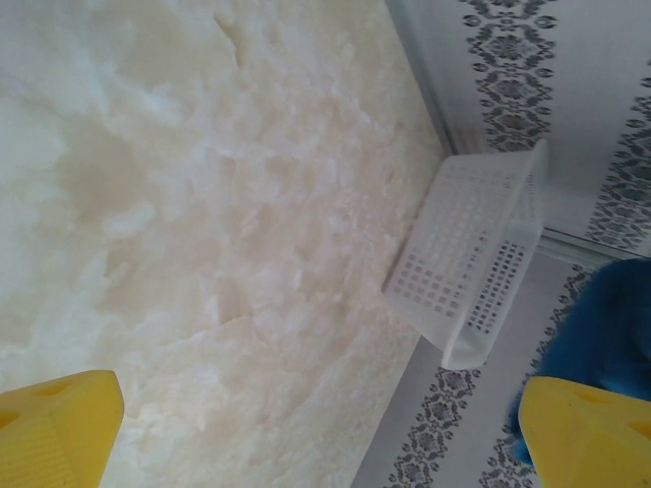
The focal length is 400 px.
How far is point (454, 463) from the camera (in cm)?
68.5
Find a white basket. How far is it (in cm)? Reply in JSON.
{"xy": [453, 284], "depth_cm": 41.0}
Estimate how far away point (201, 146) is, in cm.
21.3
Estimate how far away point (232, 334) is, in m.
0.29
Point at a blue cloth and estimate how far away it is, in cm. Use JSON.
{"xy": [600, 348], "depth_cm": 30.9}
